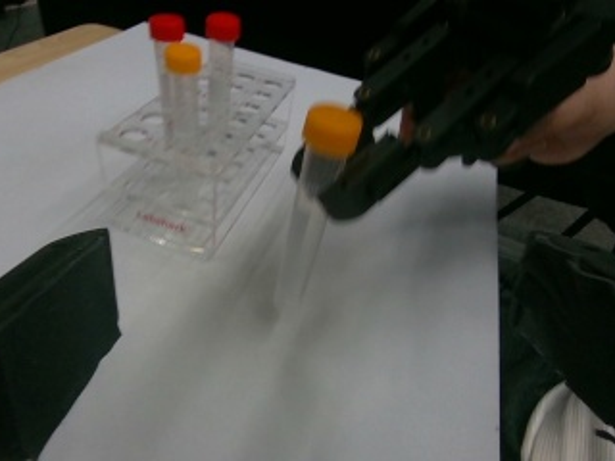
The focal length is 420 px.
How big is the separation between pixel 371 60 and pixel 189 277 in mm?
168

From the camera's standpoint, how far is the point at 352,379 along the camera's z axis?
0.773ft

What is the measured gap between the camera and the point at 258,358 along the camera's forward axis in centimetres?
23.4

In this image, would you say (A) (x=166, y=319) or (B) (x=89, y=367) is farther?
(A) (x=166, y=319)

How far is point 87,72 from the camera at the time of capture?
44.9cm

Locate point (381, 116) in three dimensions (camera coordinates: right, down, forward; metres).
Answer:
(0.033, -0.052, 0.193)

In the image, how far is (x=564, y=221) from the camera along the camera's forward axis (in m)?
1.496

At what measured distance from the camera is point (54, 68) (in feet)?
1.456

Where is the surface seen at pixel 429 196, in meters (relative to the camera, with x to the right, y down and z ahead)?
(0.108, -0.030, 0.382)

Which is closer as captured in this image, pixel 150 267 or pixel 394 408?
pixel 394 408

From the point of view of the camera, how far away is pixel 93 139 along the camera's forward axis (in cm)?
36.0

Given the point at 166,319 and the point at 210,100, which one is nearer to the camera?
the point at 166,319

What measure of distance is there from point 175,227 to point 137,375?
103mm

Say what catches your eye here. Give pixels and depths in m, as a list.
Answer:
- held tube (304, 219): 0.180 m

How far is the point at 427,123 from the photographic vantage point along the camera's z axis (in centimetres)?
16.4

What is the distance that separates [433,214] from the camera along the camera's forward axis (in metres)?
0.363

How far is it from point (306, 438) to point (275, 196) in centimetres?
19.2

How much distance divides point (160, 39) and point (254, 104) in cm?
8.3
